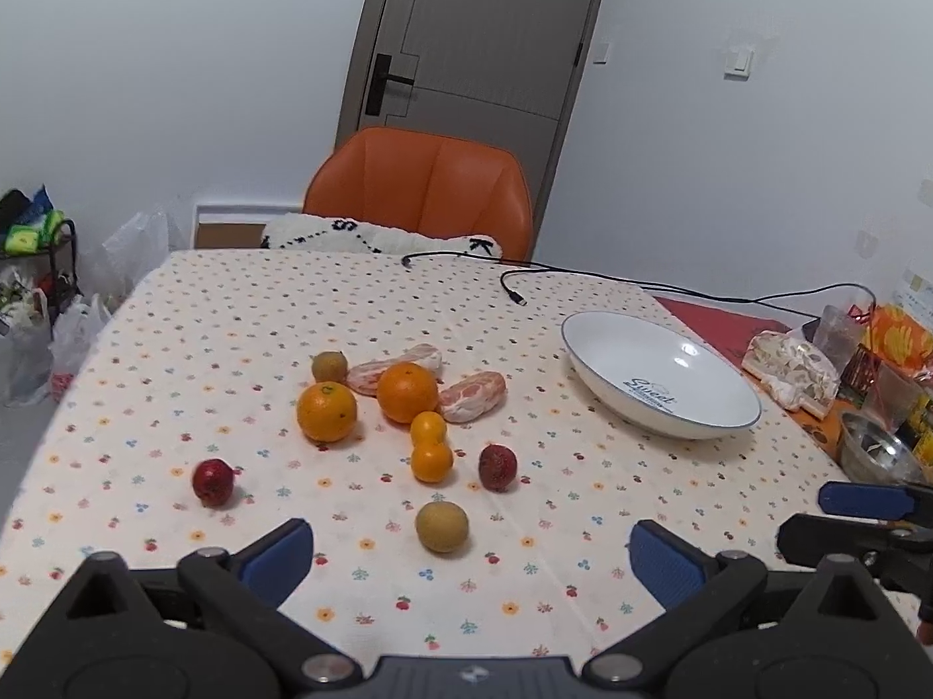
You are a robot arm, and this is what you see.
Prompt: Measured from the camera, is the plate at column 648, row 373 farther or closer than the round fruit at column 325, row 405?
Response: farther

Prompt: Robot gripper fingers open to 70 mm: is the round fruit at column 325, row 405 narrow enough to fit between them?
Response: yep

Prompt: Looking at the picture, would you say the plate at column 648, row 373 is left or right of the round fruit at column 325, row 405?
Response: right

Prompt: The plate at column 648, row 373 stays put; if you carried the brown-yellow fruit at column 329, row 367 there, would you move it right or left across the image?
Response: right

